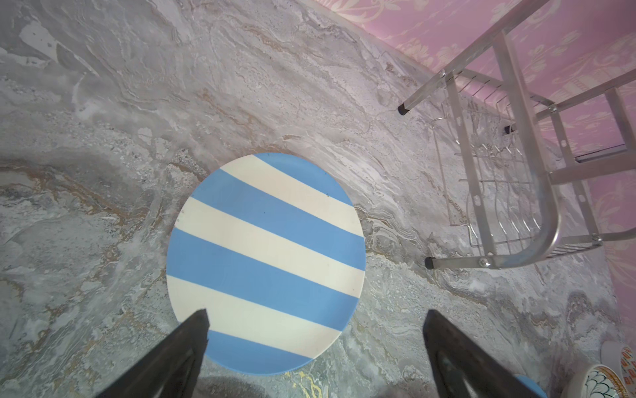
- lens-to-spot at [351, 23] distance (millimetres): 380
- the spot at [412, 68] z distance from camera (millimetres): 408
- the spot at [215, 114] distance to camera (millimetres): 245
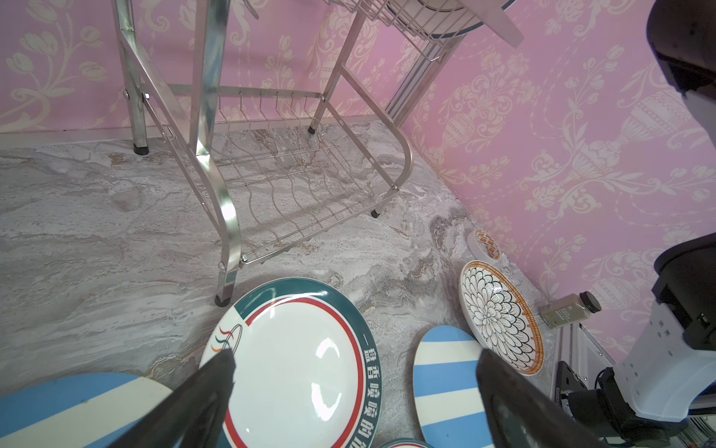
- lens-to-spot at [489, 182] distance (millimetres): 741
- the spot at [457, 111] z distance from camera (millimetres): 741
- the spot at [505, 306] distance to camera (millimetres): 542
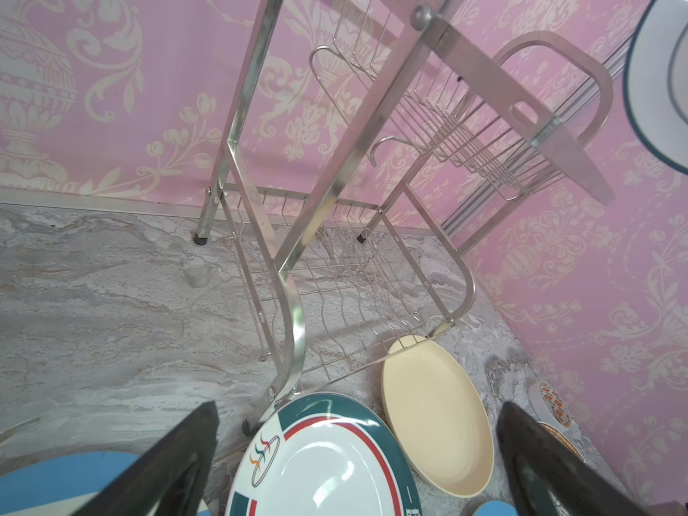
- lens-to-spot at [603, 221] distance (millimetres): 633
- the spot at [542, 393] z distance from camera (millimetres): 608
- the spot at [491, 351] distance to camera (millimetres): 618
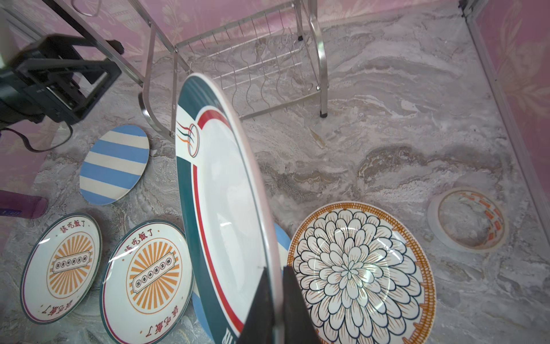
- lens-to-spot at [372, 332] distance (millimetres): 277
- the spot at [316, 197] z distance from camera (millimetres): 369
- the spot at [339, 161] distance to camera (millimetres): 382
